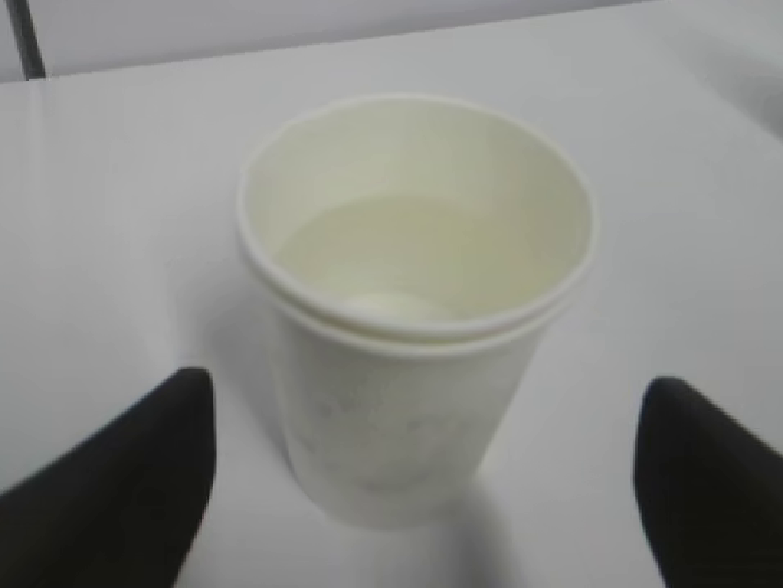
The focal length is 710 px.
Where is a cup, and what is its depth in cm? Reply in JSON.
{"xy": [393, 176], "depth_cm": 17.6}
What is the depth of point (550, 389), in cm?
21.8
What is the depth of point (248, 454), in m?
0.19
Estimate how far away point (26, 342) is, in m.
0.21
